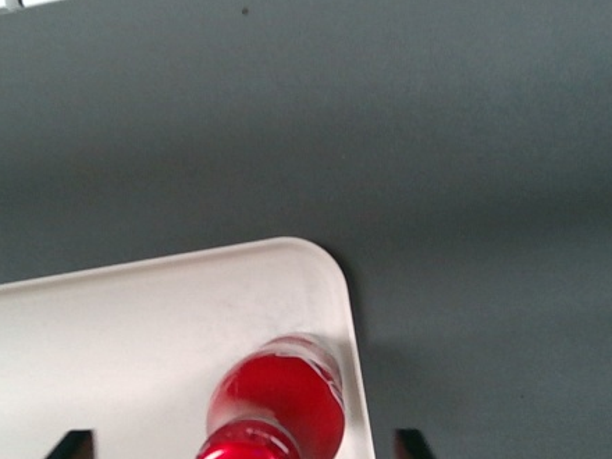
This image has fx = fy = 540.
depth from camera for the cream tray at (3,385)
[A] 16.9 cm
[B] 30.1 cm
Answer:
B
Between the coke bottle at (269,444) and the spot at (210,50), how far is it?
[A] 25.6 cm
[B] 38.7 cm
[C] 16.9 cm
[D] 58.7 cm
Answer:
A
Does the spot at (258,245) appear closer to the camera than the coke bottle at (269,444) in this picture?
[A] Yes
[B] No
Answer:
B
How far back from the lens is the spot at (374,312)?
[A] 30.7 cm
[B] 57.0 cm
Answer:
A
Checking: how far is the spot at (210,50) from my camera right now?
[A] 33.0 cm
[B] 18.2 cm
Answer:
A
The spot at (353,93) — depth?
[A] 17.7 cm
[B] 32.5 cm
Answer:
B
Would the spot at (277,335) be more than 70 cm from the camera in this shot?
[A] Yes
[B] No
Answer:
B
Estimate how far from the lens the spot at (274,134) is.
[A] 18.4 cm
[B] 32.2 cm
Answer:
B
